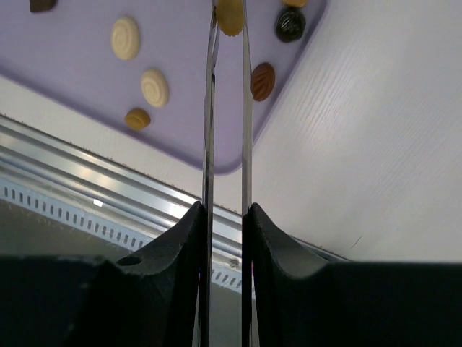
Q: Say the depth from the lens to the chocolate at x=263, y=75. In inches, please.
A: Depth: 10.2 inches.
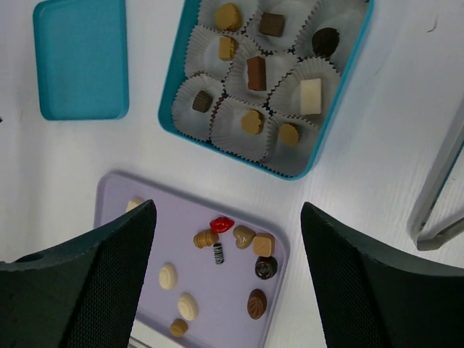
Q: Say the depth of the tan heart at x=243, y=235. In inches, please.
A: Depth: 13.9 inches.
